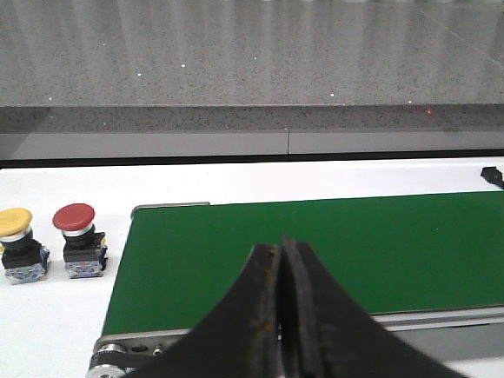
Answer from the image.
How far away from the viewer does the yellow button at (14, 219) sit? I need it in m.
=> 0.416m or so.
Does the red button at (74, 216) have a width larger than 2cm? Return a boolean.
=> true
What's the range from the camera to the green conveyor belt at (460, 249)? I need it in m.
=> I'd estimate 0.401m.
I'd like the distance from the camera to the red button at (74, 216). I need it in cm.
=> Estimated at 42.2cm.
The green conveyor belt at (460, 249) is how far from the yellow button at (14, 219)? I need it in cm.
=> About 42.7cm apart.
